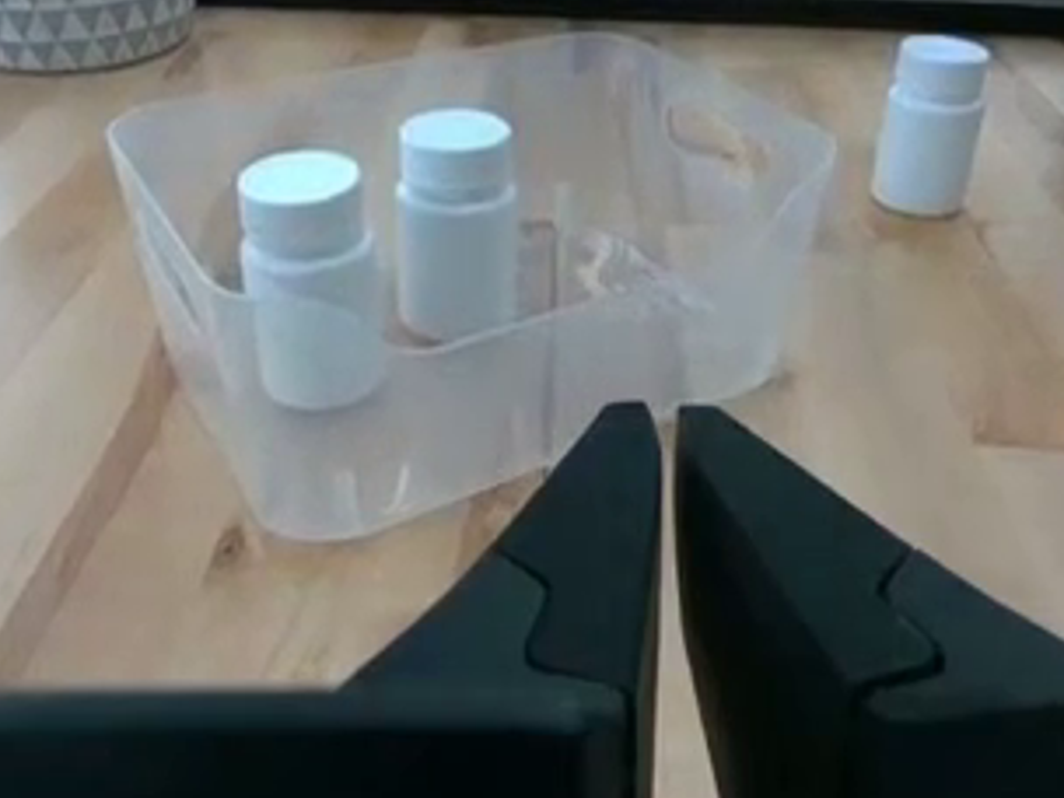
Determine whether the white cap located at (299, 194) is narrower than 7.5 centimeters.
Answer:
yes
How far away does the white cap located at (299, 194) sit from the point where this was shot? [cm] A rough figure will do.
Answer:
32 centimeters
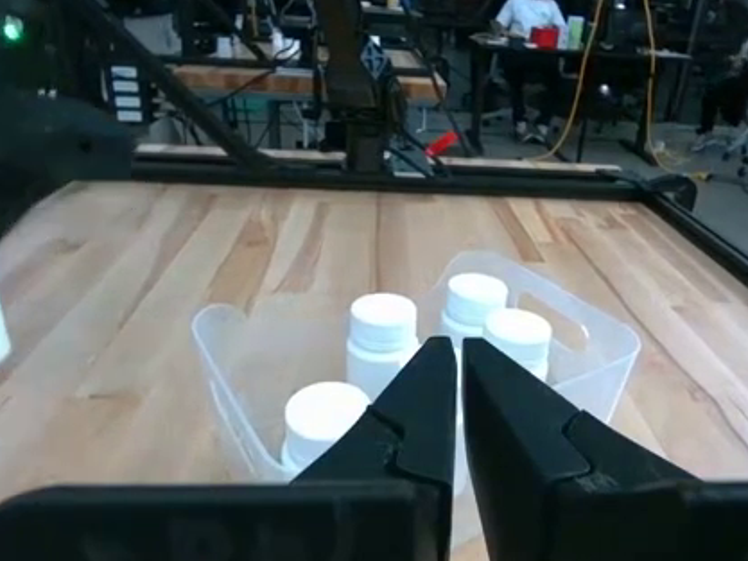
How far away does the white cap located at (384, 314) sit from the point where this was shot? [cm] A rough figure will do.
Answer:
31 centimeters
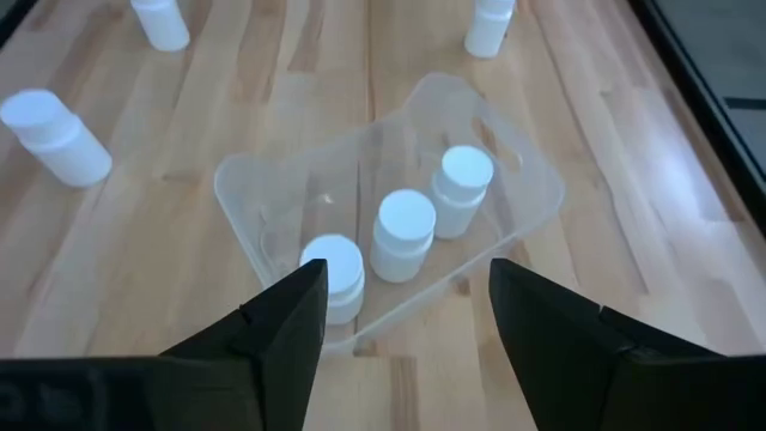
How far away does the bottle located at (54, 135) sit from the point where this was shot? [cm] A rough figure will do.
Answer:
28 centimeters
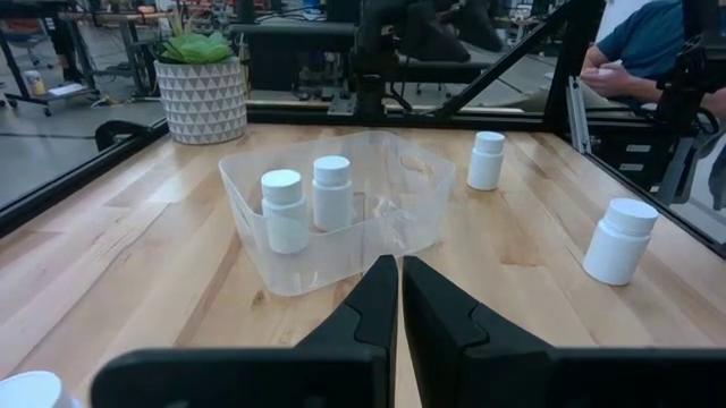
How far away does the white cap located at (280, 181) sit from the point where this was shot? [cm] A rough figure will do.
Answer:
32 centimeters
